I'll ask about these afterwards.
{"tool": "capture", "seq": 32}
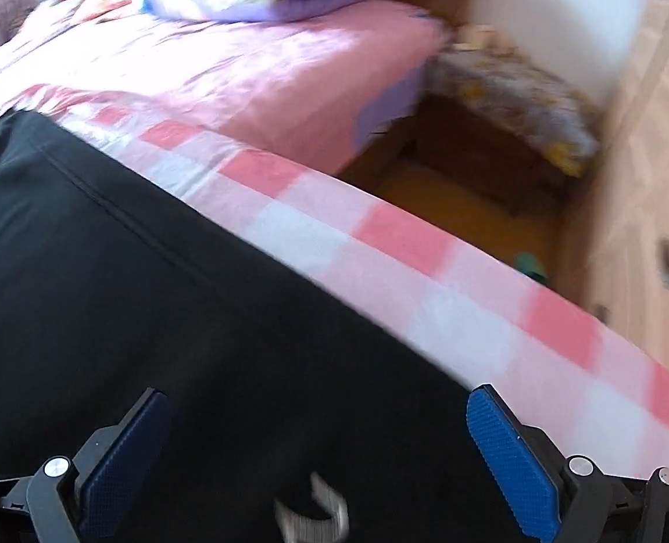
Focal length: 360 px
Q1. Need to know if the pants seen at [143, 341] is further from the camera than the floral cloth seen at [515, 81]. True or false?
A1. false

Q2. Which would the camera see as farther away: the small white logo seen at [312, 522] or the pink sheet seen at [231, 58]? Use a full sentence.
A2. For the small white logo seen at [312, 522] versus the pink sheet seen at [231, 58], the deeper object is the pink sheet.

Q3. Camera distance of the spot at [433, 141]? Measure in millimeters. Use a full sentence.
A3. Seen from the camera, the spot at [433, 141] lies at a depth of 1201mm.

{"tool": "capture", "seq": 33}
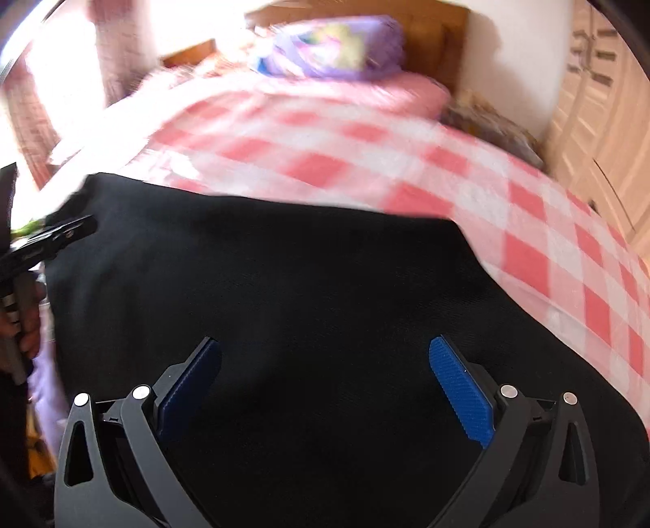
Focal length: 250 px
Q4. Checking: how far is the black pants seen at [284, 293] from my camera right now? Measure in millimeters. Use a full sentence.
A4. The black pants seen at [284, 293] appear at a camera distance of 151mm.

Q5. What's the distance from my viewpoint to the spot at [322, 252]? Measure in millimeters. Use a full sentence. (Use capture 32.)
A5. The spot at [322, 252] has a depth from the camera of 216mm.

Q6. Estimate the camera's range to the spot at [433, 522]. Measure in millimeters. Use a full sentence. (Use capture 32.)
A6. Relative to the camera, the spot at [433, 522] sits at a depth of 118mm.

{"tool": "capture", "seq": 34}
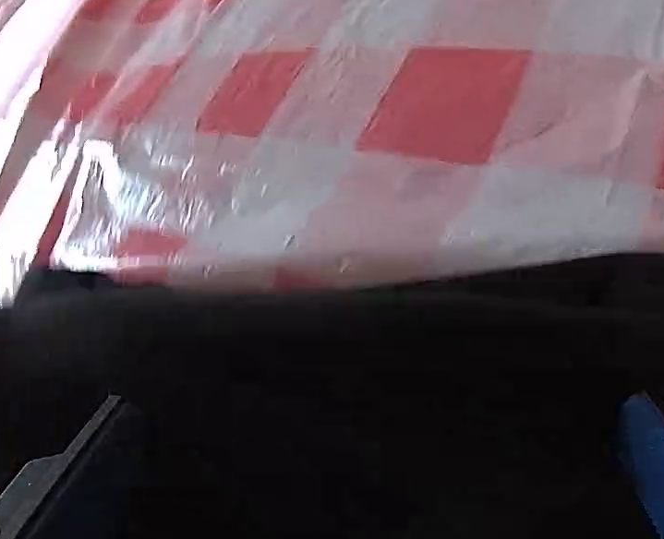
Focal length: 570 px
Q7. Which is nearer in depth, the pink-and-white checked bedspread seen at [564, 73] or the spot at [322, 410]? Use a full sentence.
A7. Comparing the pink-and-white checked bedspread seen at [564, 73] and the spot at [322, 410], the smaller distance from the camera belongs to the spot at [322, 410].

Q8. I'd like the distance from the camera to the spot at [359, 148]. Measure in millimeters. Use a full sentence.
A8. Relative to the camera, the spot at [359, 148] sits at a depth of 209mm.

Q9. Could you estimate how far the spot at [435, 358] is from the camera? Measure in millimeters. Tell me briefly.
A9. The camera is separated from the spot at [435, 358] by 121mm.

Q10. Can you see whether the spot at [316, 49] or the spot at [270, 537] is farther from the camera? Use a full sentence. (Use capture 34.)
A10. Of the spot at [316, 49] and the spot at [270, 537], the one with the larger depth is the spot at [316, 49].

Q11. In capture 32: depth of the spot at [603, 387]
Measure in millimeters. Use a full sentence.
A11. The z-distance from the camera to the spot at [603, 387] is 168mm.

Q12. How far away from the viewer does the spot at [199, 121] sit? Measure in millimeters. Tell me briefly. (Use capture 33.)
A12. The spot at [199, 121] appears at a camera distance of 403mm.

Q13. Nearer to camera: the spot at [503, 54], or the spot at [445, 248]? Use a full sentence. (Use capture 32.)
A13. Of the spot at [503, 54] and the spot at [445, 248], the camera is closer to the spot at [445, 248].

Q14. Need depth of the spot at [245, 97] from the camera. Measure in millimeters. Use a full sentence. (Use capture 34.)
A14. The spot at [245, 97] has a depth from the camera of 270mm.

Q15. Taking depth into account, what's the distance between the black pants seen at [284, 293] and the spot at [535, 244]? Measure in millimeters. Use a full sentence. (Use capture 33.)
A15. The estimated distance from the spot at [535, 244] to the black pants seen at [284, 293] is 237mm.

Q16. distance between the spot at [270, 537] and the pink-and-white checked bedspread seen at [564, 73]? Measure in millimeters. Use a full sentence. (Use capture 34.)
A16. The segment joining the spot at [270, 537] and the pink-and-white checked bedspread seen at [564, 73] has a length of 168mm.

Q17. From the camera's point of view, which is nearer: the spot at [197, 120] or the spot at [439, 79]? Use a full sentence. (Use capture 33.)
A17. In the depth comparison of the spot at [197, 120] and the spot at [439, 79], the closer one is the spot at [197, 120].

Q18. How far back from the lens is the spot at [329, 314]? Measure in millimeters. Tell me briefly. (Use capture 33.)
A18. The spot at [329, 314] sits 141mm from the camera.

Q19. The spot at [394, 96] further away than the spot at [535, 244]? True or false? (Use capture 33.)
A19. true

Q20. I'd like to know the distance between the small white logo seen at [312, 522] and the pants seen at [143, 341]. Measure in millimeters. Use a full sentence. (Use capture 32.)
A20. The small white logo seen at [312, 522] and the pants seen at [143, 341] are 118mm apart.

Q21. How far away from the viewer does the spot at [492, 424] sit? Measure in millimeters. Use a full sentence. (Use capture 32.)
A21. From where the picture was taken, the spot at [492, 424] is about 90mm away.

